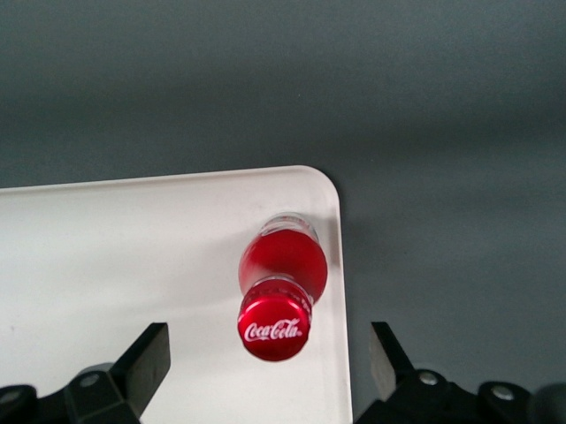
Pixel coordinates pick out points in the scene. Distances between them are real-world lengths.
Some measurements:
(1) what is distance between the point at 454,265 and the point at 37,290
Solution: My estimate is 0.373 metres.
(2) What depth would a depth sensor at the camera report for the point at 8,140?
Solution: 0.291 metres.
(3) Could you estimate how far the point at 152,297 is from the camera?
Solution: The camera is 0.303 metres from the point at 152,297.
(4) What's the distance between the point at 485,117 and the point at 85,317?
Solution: Roughly 0.396 metres in a straight line.
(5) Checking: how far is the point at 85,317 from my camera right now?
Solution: The depth is 0.304 metres.
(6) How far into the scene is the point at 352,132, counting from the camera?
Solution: The point at 352,132 sits about 0.294 metres away.
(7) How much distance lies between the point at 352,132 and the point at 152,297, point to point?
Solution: Roughly 0.228 metres in a straight line.
